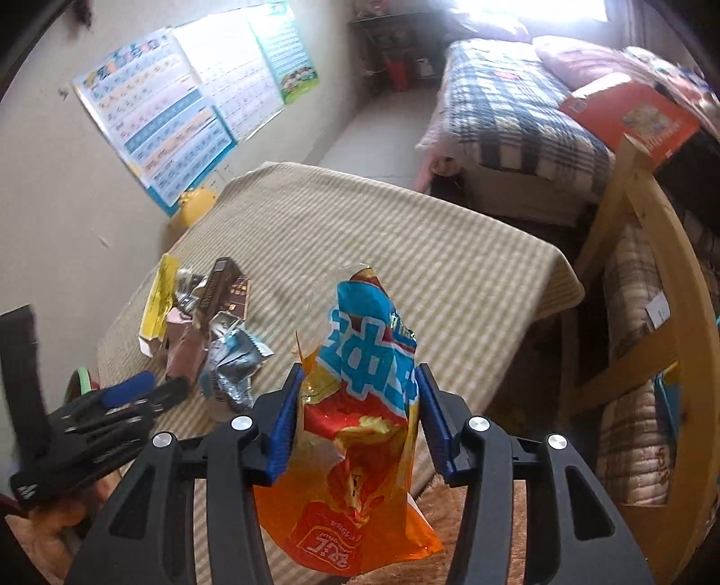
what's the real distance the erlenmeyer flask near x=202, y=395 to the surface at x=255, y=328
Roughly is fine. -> Not in view
What distance is the surface at x=404, y=217 from the camera at? Roughly is fine. -> 289 millimeters
Locate a plaid blanket with one point. -> x=518, y=108
The surface at x=323, y=144 or the surface at x=234, y=386: which one is farther away from the camera? -> The surface at x=323, y=144
